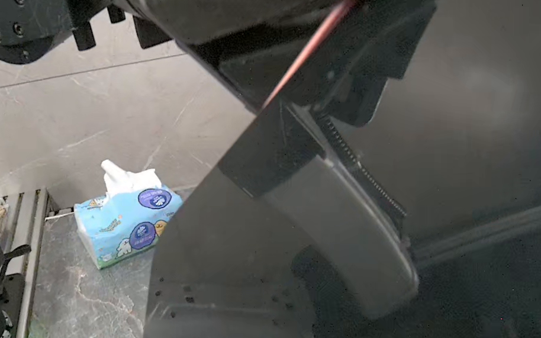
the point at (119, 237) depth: 47.6 cm
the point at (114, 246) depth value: 47.7 cm
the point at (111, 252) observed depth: 47.8 cm
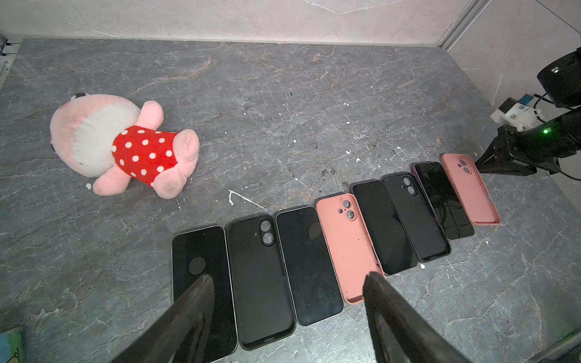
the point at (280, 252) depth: 30.0 cm
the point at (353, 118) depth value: 45.9 cm
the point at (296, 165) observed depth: 37.9 cm
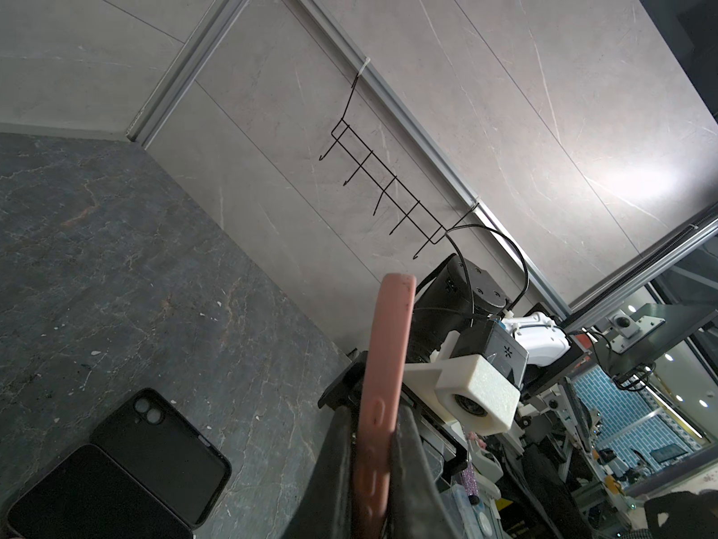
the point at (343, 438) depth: 8.1 cm
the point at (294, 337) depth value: 67.4 cm
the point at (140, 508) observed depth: 31.6 cm
